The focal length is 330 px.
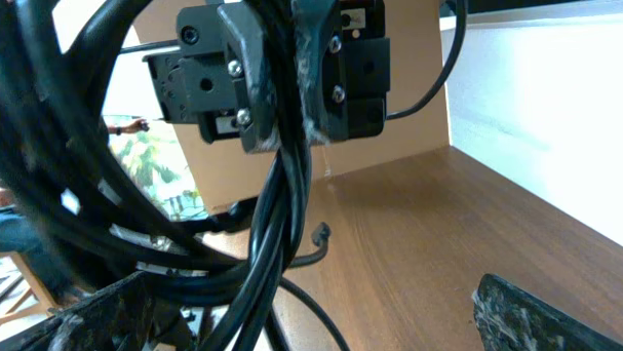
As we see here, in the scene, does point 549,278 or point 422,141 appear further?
point 422,141

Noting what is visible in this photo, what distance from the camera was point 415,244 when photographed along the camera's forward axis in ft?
2.257

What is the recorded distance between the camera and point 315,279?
66.4 cm

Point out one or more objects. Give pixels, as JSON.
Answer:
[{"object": "cords", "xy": [276, 228]}]

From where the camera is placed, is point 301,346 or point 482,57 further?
point 482,57

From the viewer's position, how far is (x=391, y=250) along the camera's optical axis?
688mm

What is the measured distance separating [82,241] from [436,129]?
109.0 cm

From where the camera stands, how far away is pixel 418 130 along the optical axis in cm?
105.7

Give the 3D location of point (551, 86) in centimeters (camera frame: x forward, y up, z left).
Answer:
(62.4, 16.9, -45.7)

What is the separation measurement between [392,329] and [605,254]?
15.23 inches

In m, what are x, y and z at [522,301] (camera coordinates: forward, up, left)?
(0.075, -0.029, -0.048)

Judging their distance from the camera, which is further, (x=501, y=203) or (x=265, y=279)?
(x=501, y=203)

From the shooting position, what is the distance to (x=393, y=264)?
0.652 metres

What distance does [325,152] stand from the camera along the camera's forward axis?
103.9cm

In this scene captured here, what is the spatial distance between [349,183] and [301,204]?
0.909m

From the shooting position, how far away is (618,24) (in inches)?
18.90

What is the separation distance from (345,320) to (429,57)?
30.83 inches

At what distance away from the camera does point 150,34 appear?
857mm
